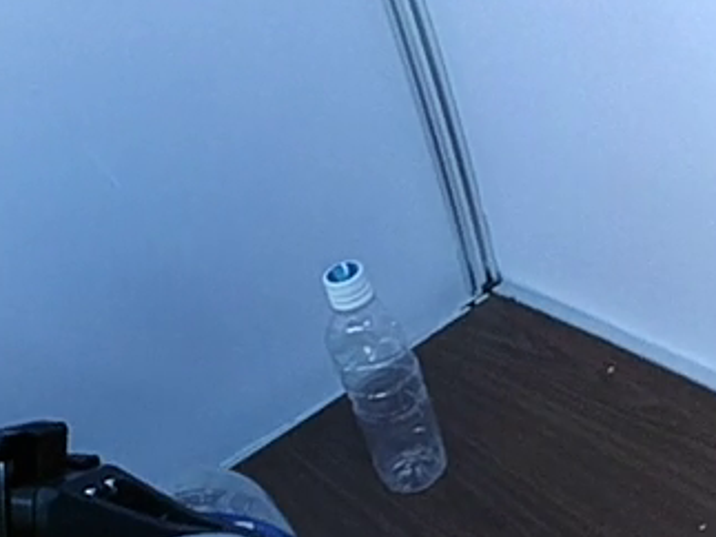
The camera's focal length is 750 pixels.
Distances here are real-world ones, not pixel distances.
Operator: What is the Euclidean distance between the point at (462, 298) and the point at (479, 105)? Round it.
Robot: 25 cm
Operator: What's the camera depth reading for the point at (491, 185)? Round it.
Robot: 83 cm
Operator: Depth of the point at (484, 371) from the viewer? Round it.
Robot: 74 cm
Operator: Am I right that the point at (479, 105) is closer to the camera than the point at (136, 61), or not? Reply YES or NO.
Robot: NO
Operator: The point at (380, 282) or the point at (18, 152): which one is nearer the camera?
Robot: the point at (18, 152)
Operator: How far into the scene is the point at (462, 298), counting from the camera? Round it.
Robot: 91 cm
